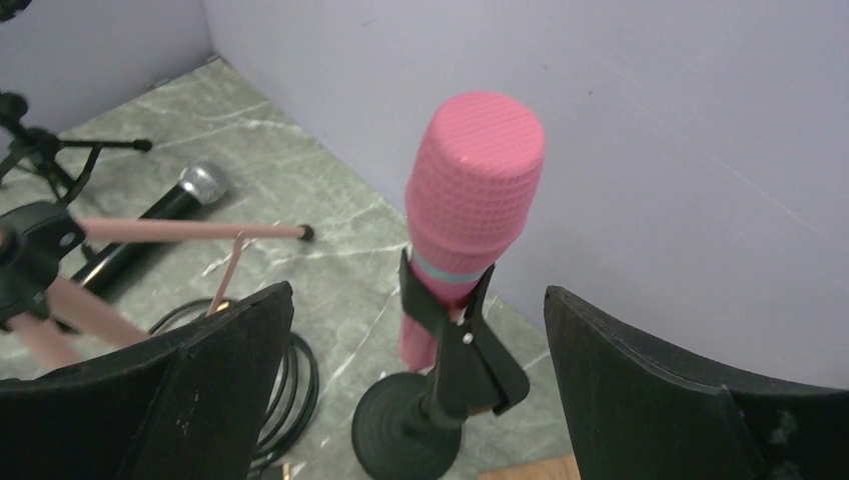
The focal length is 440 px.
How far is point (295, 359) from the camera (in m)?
0.449
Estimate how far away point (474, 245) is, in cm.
14.5
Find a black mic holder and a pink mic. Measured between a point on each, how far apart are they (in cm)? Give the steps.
Black mic holder: pixel (473, 369), depth ≈ 18.1 cm
Pink mic: pixel (473, 182), depth ≈ 12.5 cm
Offset across the image ≈ 7.1 cm
Depth offset = 18.1 − 12.5 = 5.6 cm
Distance = √(offset across the image² + depth offset²) = √(7.1² + 5.6²) = 9.0 cm
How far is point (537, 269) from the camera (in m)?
0.452
